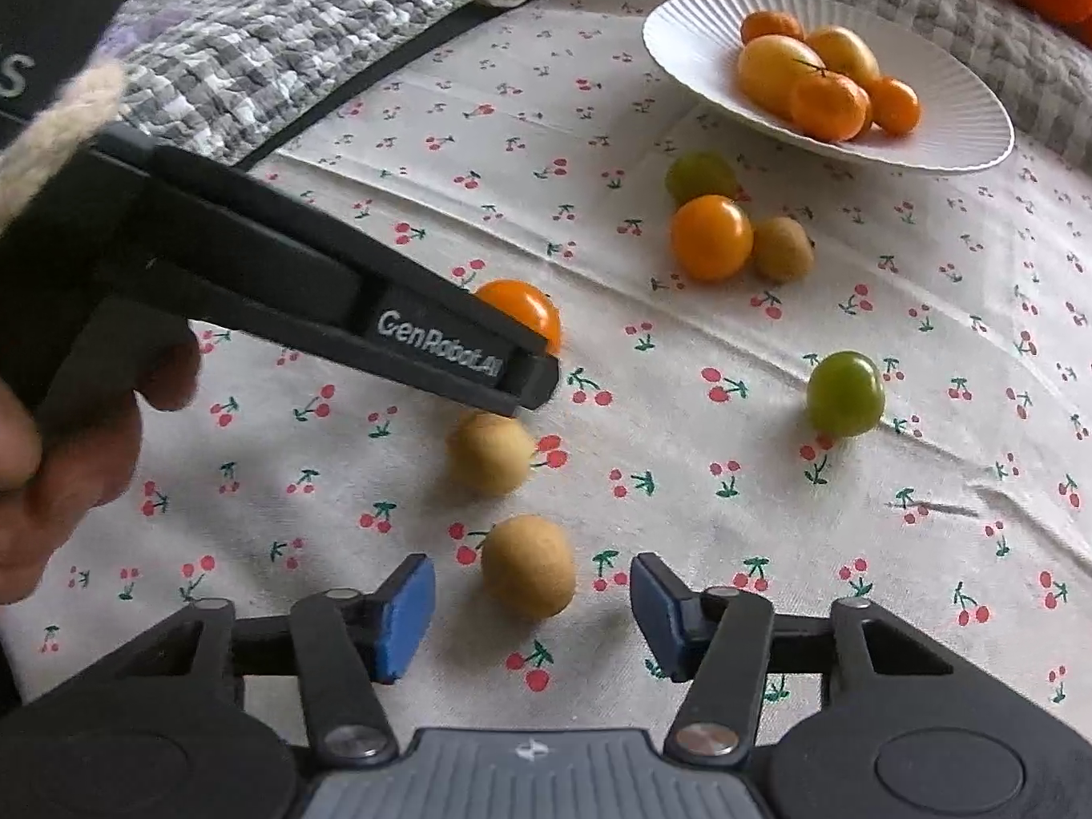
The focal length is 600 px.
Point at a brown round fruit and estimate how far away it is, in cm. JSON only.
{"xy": [527, 558], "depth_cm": 13.4}
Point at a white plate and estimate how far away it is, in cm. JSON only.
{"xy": [964, 131], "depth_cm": 22.1}
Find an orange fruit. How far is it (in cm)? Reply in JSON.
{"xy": [710, 232], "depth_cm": 20.4}
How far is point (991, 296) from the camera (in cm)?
20.4
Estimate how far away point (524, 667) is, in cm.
15.7
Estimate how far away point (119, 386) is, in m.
0.103
